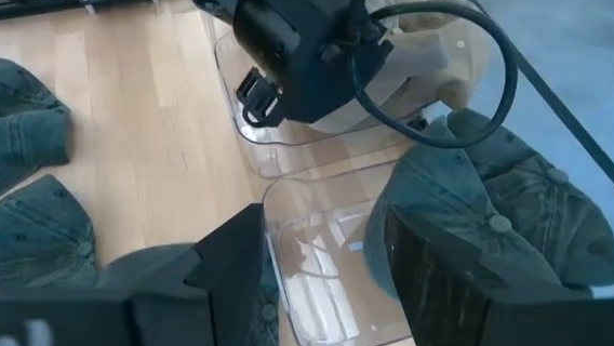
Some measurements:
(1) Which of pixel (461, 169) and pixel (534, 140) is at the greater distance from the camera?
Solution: pixel (534, 140)
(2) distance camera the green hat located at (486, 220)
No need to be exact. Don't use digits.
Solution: thirty-one centimetres
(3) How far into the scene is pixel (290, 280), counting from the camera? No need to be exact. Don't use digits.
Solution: forty-one centimetres
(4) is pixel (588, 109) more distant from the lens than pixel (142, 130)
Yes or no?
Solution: yes
